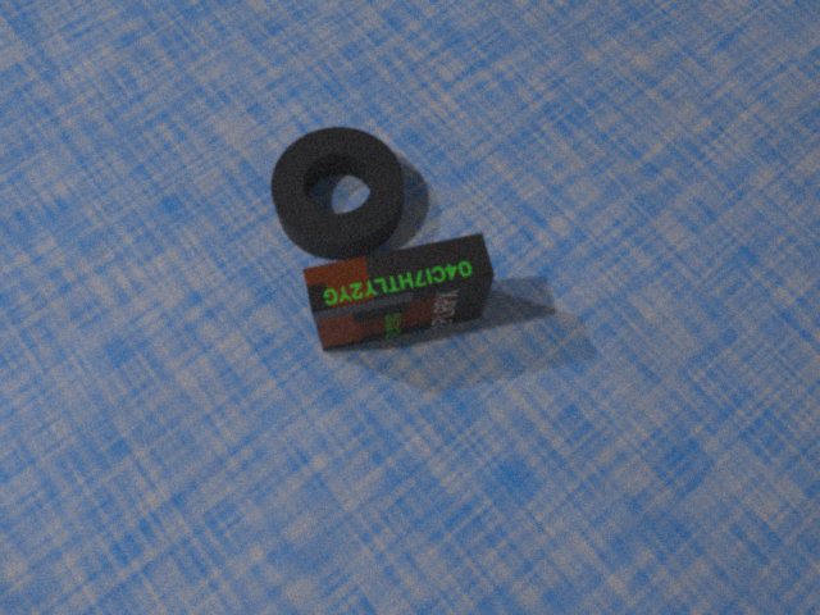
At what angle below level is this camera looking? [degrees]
69
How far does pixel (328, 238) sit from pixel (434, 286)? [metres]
0.07
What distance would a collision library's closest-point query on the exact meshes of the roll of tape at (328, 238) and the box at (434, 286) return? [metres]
0.02
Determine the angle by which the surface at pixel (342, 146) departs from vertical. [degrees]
89
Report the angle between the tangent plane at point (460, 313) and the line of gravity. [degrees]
0
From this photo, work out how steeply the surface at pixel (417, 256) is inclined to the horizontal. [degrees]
0
